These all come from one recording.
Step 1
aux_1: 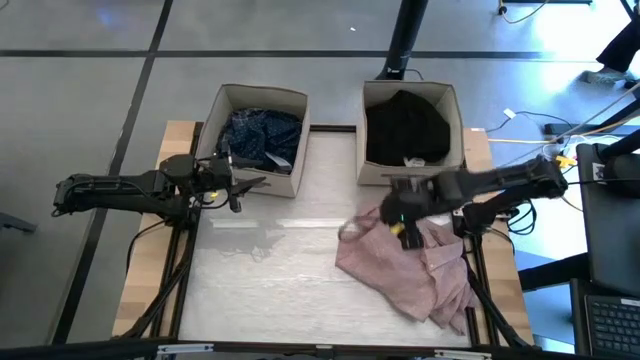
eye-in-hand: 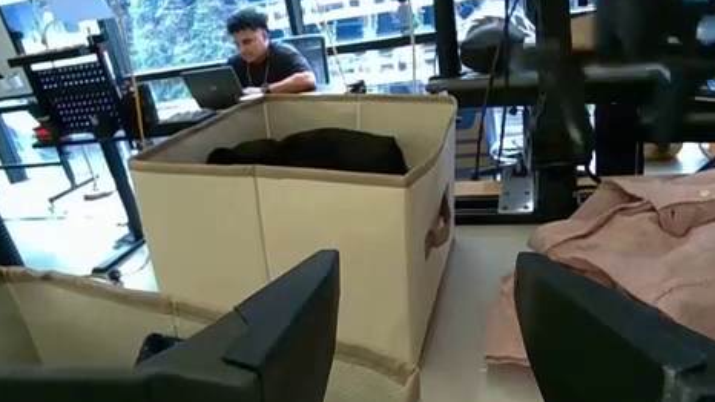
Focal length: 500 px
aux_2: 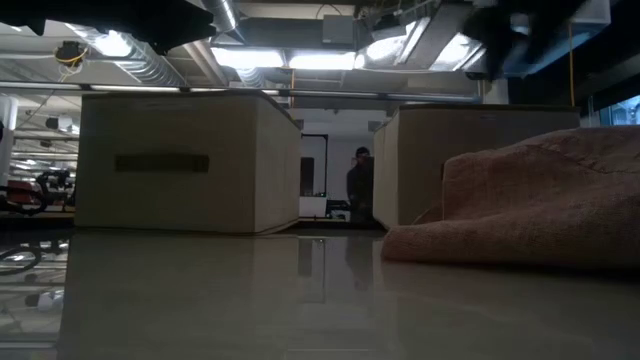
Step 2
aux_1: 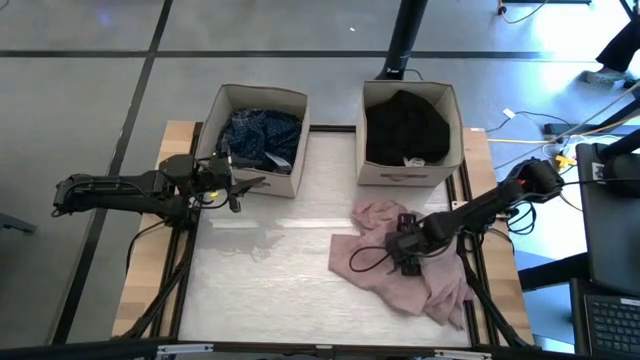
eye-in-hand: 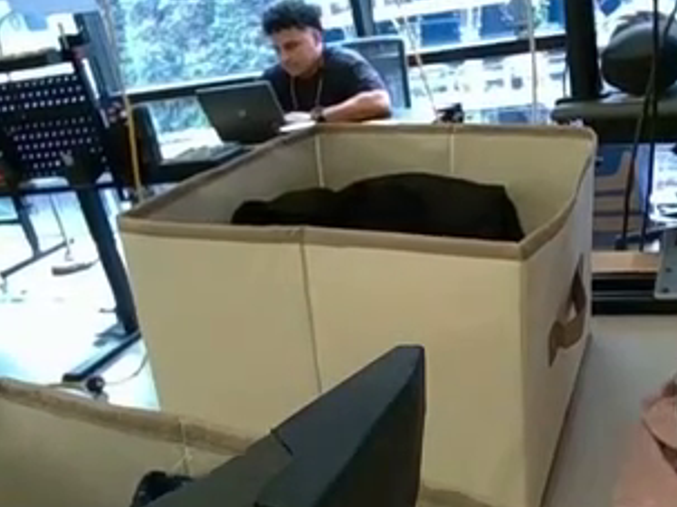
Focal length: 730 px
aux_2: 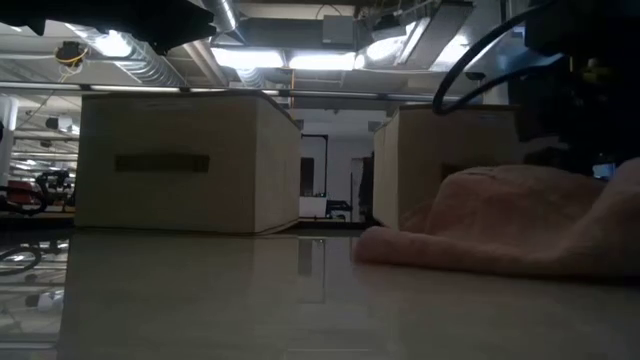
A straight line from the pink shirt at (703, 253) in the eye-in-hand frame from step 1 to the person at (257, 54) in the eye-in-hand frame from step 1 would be 2.672 m long.
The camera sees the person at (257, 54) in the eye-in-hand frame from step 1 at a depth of 2.804 m.
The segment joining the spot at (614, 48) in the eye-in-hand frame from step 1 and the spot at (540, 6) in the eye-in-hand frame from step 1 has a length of 0.273 m.
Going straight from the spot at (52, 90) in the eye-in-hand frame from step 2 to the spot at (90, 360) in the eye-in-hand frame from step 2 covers 1.085 m.
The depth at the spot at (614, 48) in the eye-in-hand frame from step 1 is 0.388 m.
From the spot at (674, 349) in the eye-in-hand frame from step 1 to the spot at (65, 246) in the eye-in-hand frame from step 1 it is 3.665 m.
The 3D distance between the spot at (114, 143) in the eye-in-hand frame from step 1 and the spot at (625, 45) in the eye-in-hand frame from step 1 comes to 2.613 m.
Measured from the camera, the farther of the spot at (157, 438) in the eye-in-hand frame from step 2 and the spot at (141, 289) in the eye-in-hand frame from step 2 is the spot at (141, 289) in the eye-in-hand frame from step 2.
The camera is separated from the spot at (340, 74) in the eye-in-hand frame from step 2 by 2.879 m.
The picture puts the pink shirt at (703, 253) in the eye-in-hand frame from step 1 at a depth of 0.440 m.
